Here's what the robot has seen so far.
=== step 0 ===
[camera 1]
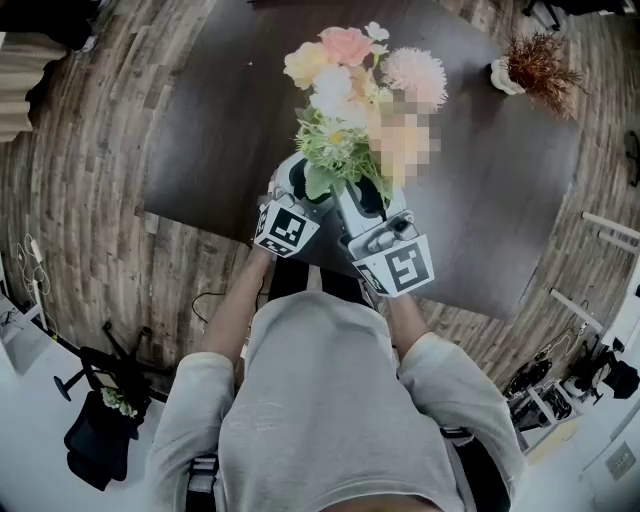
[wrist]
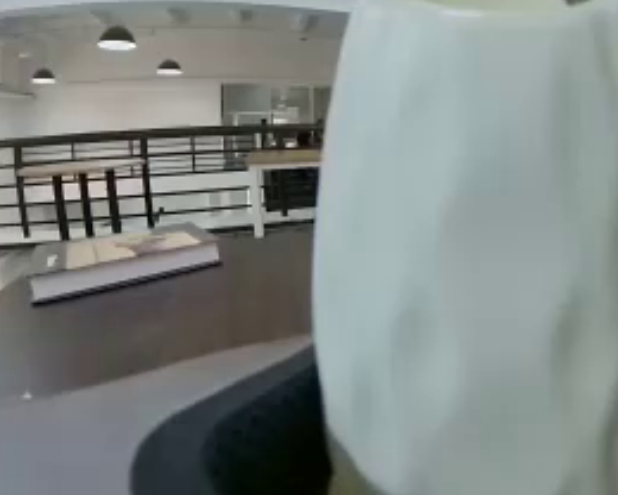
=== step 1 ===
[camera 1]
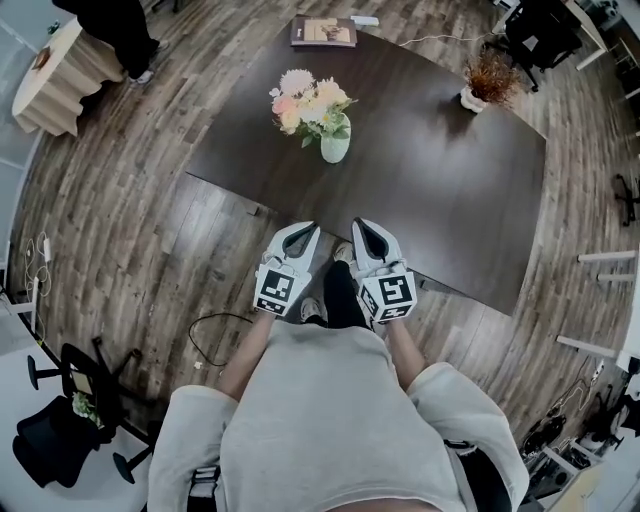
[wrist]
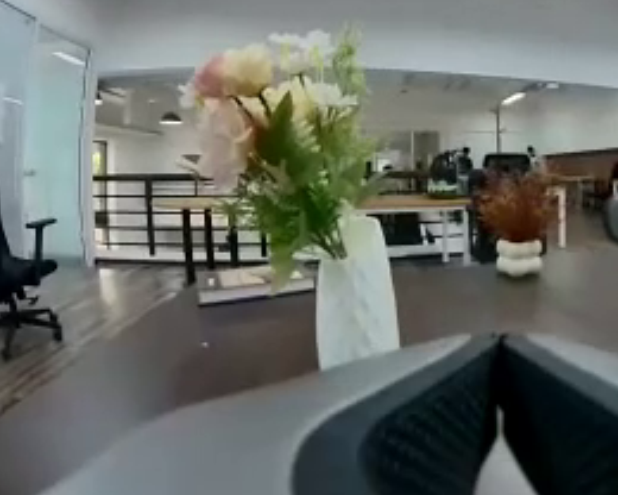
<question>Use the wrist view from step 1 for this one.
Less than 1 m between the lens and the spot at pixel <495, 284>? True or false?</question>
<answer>true</answer>
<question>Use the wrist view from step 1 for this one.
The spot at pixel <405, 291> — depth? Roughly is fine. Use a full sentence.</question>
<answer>The camera depth at the spot at pixel <405, 291> is 0.75 m.</answer>
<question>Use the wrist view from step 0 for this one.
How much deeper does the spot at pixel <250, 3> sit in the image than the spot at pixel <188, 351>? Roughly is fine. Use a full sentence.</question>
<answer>The spot at pixel <250, 3> is more remote from the camera than the spot at pixel <188, 351> by 2.73 m.</answer>
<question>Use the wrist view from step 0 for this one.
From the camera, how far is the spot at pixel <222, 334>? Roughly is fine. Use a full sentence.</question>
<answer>The camera's distance to the spot at pixel <222, 334> comes out to 0.35 m.</answer>
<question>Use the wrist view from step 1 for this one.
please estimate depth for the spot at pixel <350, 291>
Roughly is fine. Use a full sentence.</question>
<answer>The spot at pixel <350, 291> has a depth from the camera of 0.31 m.</answer>
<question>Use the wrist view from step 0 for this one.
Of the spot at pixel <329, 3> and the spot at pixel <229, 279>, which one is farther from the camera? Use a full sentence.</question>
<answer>In terms of distance to the camera, between the spot at pixel <229, 279> and the spot at pixel <329, 3> the larger belongs to the spot at pixel <329, 3>.</answer>
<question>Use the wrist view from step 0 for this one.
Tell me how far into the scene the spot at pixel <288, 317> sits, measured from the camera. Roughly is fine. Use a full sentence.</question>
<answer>The spot at pixel <288, 317> lies at roughly 0.36 m from the camera.</answer>
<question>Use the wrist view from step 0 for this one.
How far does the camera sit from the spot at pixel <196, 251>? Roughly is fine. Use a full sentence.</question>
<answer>The spot at pixel <196, 251> appears at a camera distance of 0.51 m.</answer>
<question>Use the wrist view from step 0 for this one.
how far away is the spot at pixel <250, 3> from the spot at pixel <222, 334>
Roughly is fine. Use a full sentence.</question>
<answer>The distance separating the spot at pixel <222, 334> and the spot at pixel <250, 3> is roughly 3.56 m.</answer>
